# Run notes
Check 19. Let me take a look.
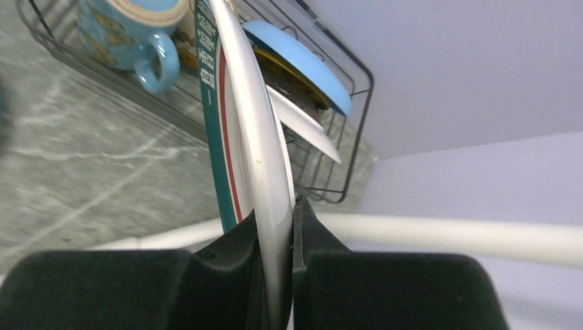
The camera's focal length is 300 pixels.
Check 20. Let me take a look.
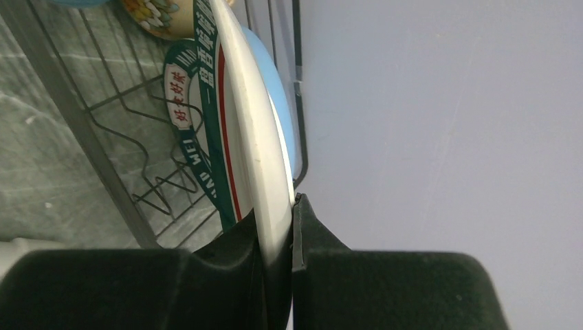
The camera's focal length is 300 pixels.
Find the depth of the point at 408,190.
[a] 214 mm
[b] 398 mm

b

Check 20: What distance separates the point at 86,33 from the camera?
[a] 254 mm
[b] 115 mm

a

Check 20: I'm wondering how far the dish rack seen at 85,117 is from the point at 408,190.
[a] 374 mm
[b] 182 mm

a

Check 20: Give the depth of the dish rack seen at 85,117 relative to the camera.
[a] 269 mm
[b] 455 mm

a

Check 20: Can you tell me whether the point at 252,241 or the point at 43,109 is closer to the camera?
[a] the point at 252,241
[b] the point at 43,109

a

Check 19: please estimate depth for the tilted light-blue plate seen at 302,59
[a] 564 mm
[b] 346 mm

b

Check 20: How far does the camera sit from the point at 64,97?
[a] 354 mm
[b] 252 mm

b

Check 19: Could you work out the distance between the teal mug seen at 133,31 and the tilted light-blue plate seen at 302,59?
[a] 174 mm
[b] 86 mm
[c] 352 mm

a

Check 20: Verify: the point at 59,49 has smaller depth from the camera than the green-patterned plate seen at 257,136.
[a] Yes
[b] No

b

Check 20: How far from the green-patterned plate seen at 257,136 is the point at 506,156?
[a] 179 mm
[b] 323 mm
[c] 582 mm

b

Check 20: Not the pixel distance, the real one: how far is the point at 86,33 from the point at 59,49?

27 mm.

